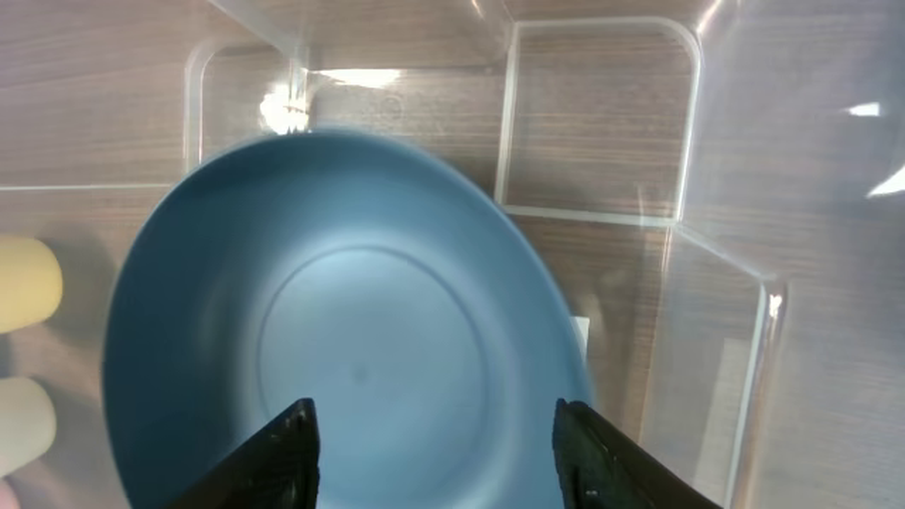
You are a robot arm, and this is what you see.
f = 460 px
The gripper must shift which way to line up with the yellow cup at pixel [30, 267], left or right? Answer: left
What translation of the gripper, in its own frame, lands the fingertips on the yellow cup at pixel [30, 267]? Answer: left: 264 mm, down: 56 mm, forward: 182 mm
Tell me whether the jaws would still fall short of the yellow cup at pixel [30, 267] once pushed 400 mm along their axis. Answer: nope
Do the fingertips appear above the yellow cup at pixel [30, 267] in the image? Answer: nope
